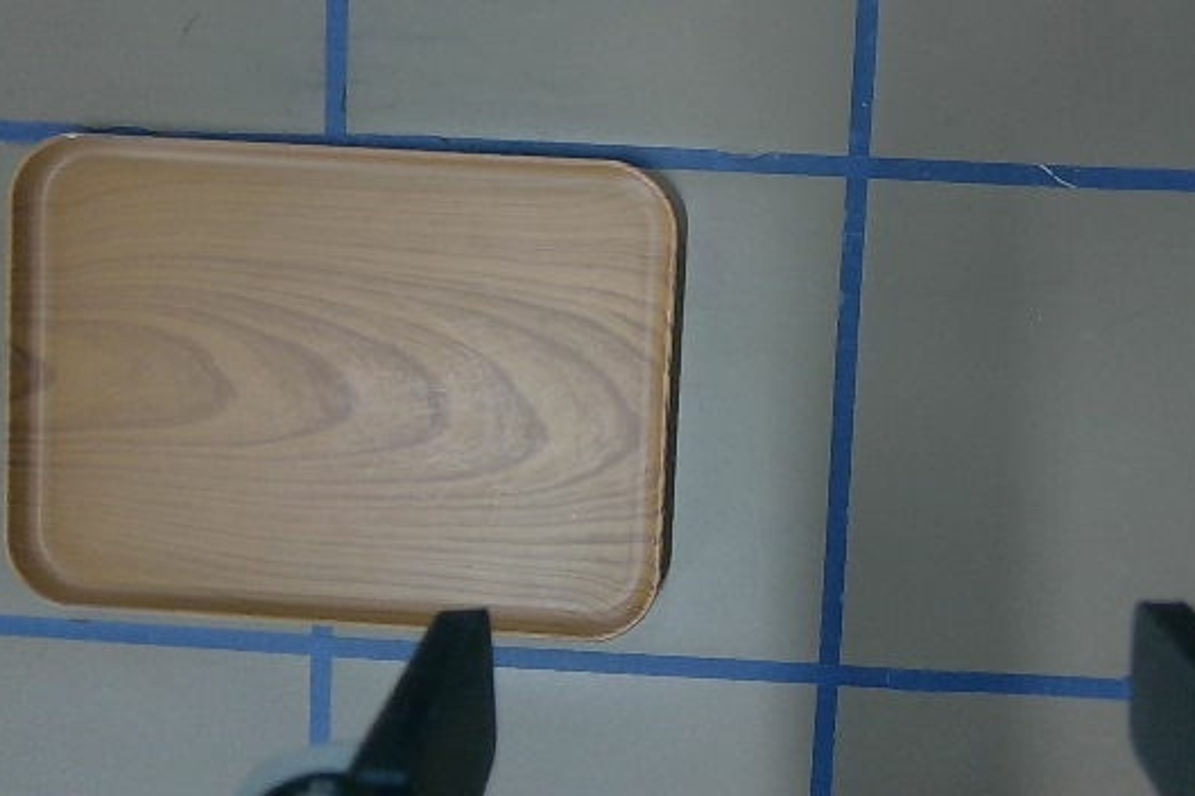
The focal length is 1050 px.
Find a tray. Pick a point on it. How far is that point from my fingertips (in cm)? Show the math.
Where the fingertips would meet: pixel (805, 633), depth ≈ 16.0 cm
Tray: pixel (336, 381), depth ≈ 49.8 cm
Ahead = object depth - fingertip depth = 49.8 - 16.0 = 33.8 cm
Right of the fingertips ≈ -19.6 cm
Down from the fingertips ≈ 0.1 cm
Total distance = √(ahead² + right² + down²) = √(33.8² + (-19.6)² + 0.1²) = 39.1 cm
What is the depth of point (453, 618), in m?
0.144
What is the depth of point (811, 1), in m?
0.484
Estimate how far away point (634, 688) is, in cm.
50.4
